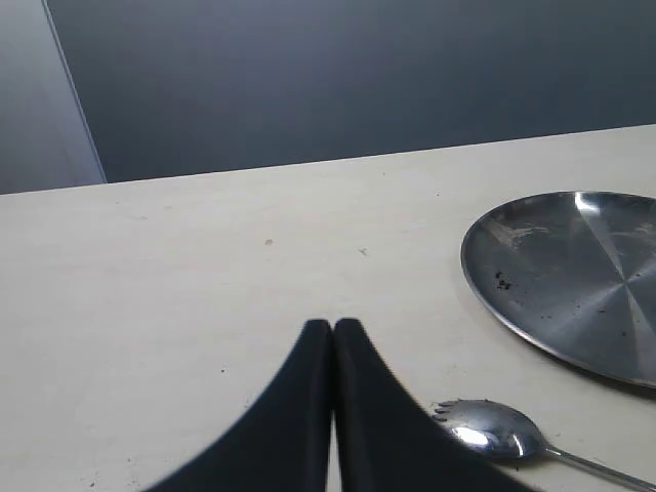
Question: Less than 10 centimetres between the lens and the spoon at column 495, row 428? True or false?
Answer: False.

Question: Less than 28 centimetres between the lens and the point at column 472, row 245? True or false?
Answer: False.

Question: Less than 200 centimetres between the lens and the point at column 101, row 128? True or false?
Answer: True.

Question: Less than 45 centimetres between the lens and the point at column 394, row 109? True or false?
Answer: False.

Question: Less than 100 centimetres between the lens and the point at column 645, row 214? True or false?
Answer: True.

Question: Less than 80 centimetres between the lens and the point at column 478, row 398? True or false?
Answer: True.

